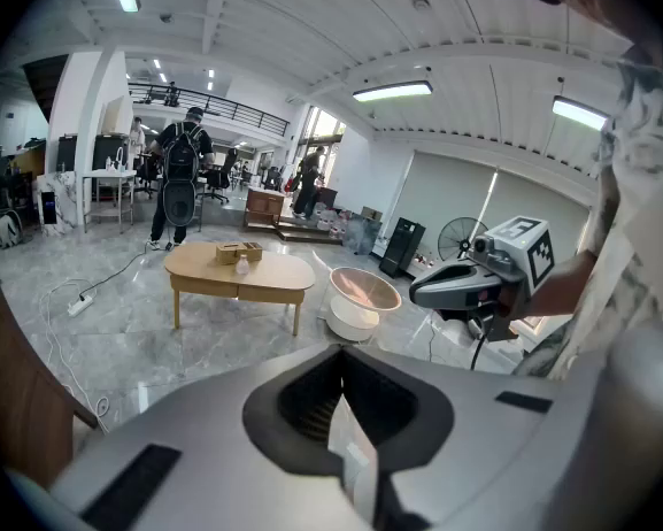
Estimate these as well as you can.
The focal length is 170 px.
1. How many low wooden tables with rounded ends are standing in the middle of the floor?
There is one.
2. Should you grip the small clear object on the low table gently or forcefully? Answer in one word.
Gently
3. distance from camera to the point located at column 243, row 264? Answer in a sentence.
Measured from the camera, the point located at column 243, row 264 is 1.03 m away.
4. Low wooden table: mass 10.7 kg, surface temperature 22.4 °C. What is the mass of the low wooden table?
10.7 kg
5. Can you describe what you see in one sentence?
A wide view of a bright indoor space with a glossy grey floor, a low wooden table with a small box on it, a few people in the background, and a hand holding a gripper-like device on the right.
